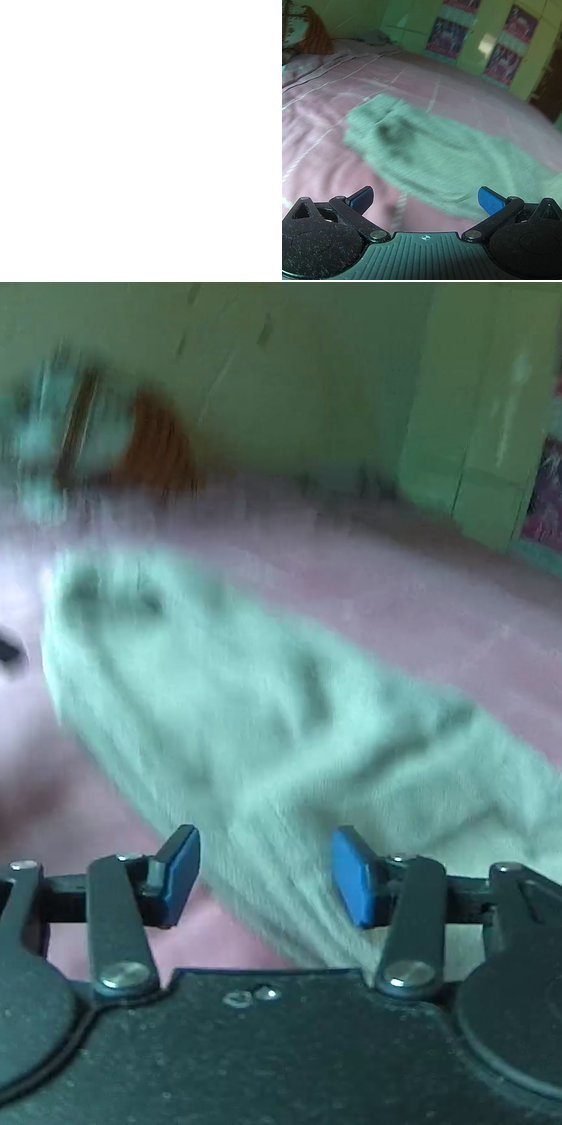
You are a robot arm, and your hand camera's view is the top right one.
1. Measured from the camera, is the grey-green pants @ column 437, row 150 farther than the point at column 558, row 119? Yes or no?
No.
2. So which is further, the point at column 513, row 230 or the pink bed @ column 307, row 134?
pink bed @ column 307, row 134
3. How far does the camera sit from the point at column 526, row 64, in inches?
69
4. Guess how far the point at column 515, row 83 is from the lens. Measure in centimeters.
194
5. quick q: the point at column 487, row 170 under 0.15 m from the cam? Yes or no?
No.
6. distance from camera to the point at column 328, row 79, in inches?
17
